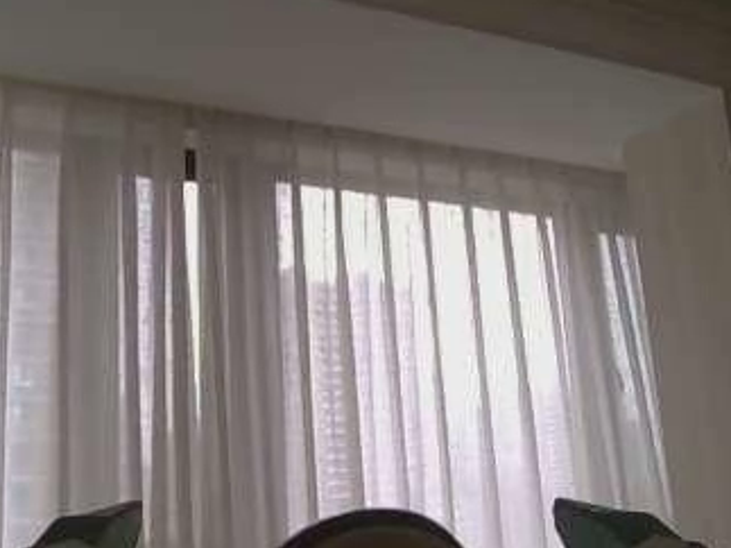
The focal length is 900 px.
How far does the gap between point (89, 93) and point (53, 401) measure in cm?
92.2

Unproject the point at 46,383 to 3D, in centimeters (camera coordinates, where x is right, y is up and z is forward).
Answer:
(-86.7, -29.7, 236.0)

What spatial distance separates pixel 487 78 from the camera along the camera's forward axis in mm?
2500

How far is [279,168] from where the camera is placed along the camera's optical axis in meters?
2.919

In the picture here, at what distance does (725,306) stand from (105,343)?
174.8cm

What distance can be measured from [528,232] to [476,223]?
0.233m

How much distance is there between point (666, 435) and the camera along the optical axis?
2733mm

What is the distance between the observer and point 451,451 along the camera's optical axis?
9.625 ft

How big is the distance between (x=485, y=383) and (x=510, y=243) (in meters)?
0.544

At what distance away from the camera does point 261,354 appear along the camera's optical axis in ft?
8.906

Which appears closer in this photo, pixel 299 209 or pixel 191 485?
pixel 191 485

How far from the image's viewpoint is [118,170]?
262.8 centimetres

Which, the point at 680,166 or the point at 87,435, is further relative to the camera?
the point at 680,166

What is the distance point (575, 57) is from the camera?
240.2cm

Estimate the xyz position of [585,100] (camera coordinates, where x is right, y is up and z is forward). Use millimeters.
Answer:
(638, 506, 2680)

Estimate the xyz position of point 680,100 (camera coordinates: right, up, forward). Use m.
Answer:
(0.919, 0.507, 2.703)

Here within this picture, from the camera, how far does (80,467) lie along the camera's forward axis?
234.8cm

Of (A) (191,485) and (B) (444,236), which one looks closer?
(A) (191,485)

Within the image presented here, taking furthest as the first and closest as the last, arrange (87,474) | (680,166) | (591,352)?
1. (591,352)
2. (680,166)
3. (87,474)

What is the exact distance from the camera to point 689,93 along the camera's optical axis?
2.651m

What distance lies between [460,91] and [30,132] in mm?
1235

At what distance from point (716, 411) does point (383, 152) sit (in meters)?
1.349

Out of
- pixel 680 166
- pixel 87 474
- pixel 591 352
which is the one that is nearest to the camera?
pixel 87 474
